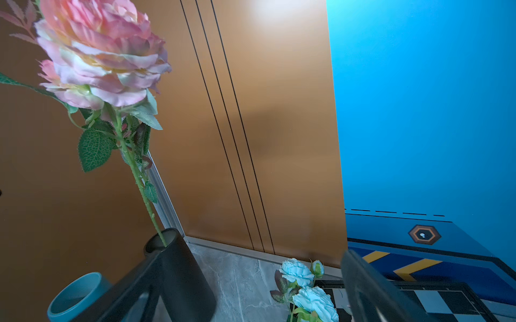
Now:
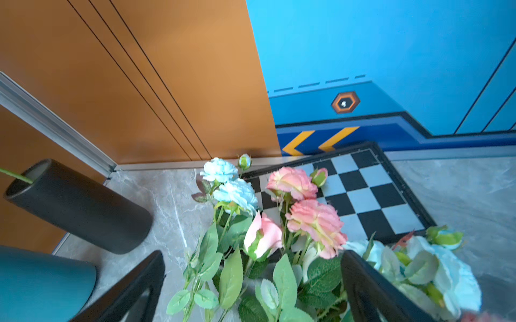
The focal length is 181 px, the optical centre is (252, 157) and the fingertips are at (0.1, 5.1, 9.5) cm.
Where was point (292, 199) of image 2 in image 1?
out of view
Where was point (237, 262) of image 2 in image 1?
out of view
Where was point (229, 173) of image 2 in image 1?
[307, 278]
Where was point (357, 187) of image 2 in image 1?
out of view
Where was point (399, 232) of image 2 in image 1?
out of view
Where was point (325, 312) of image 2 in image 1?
out of view
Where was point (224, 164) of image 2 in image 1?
[303, 267]
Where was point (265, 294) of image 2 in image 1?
out of view
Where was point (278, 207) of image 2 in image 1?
out of view
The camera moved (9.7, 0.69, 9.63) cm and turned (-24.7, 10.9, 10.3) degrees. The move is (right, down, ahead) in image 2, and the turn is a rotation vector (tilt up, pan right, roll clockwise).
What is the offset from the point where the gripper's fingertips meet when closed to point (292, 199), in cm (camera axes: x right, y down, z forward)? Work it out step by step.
In image 1: out of view, so can't triangulate
Estimated depth ≈ 28.0 cm
Right of the camera ≈ 6.2 cm
Down from the camera ≈ 6.2 cm
From the fingertips = (right, down, depth) - fingertips = (6.2, 6.2, 28.0) - (0.1, 5.1, 9.5) = (6.1, 1.1, 18.5) cm
Between the fingers? no
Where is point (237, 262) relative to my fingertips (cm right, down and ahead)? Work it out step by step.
In image 1: out of view, so can't triangulate
Estimated depth ≈ 25.2 cm
Right of the camera ≈ -2.1 cm
Down from the camera ≈ 13.7 cm
From the fingertips = (right, down, depth) - fingertips = (-2.1, 13.7, 25.2) - (0.1, 5.1, 9.5) = (-2.2, 8.6, 15.7) cm
Between the fingers? no
